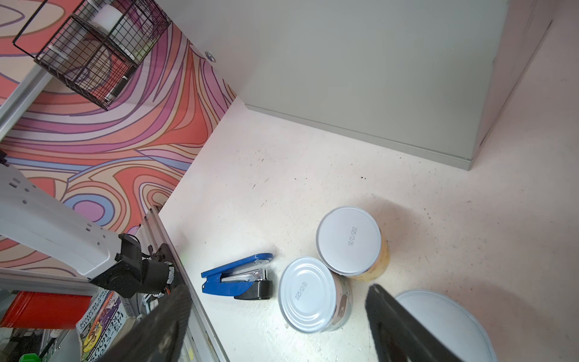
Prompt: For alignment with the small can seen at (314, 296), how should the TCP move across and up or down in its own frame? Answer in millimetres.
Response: 44 millimetres to the right, then 123 millimetres down

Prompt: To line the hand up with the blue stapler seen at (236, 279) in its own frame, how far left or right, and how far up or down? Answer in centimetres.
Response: 6.7 centimetres to the left, then 20.9 centimetres down

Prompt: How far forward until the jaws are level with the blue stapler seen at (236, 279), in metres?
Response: 0.176 metres

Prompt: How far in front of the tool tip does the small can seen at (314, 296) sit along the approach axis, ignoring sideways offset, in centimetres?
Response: 8.7 centimetres

